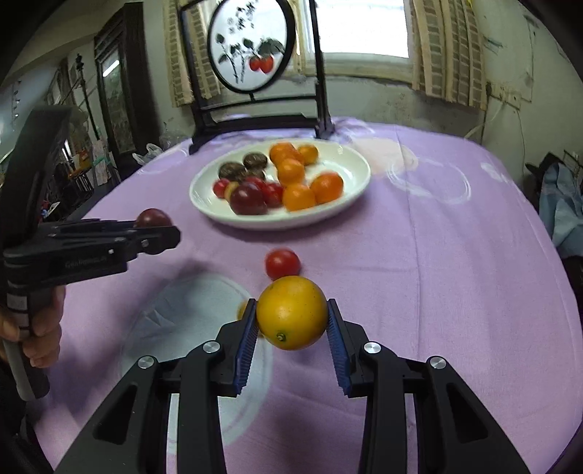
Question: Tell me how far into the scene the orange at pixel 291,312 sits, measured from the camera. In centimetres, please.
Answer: ~9.8cm

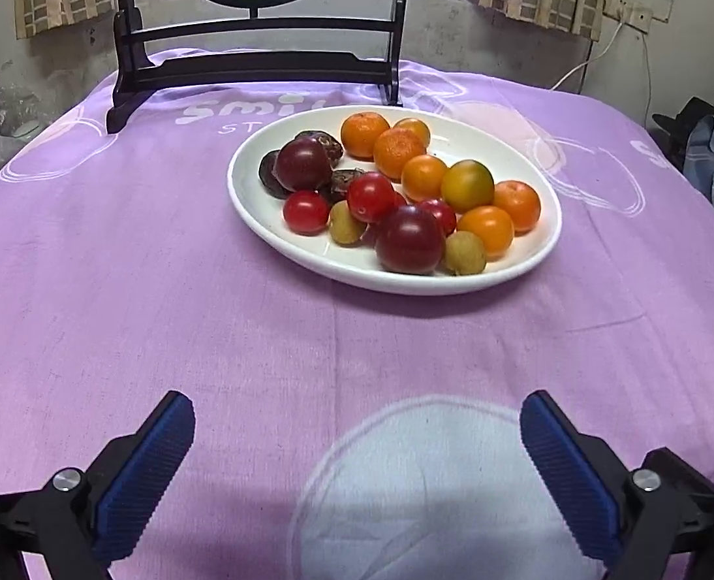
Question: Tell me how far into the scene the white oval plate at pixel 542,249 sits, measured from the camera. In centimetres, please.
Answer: ~23.5cm

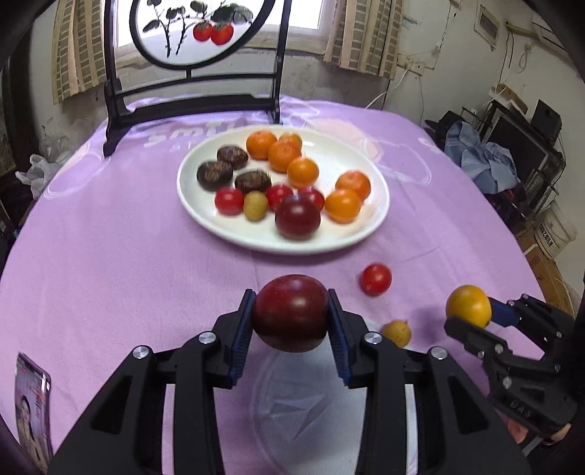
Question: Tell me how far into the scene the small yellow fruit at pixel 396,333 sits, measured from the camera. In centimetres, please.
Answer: ~15.7cm

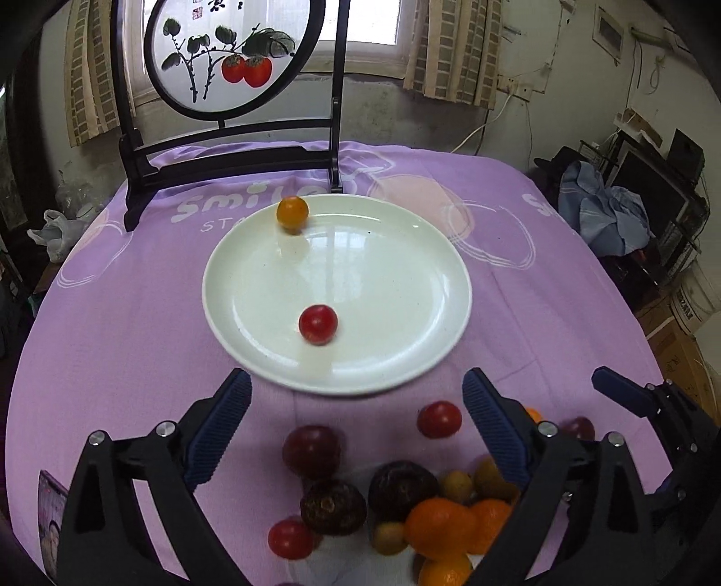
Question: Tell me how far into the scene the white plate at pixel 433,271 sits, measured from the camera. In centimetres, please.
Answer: ~29.3cm

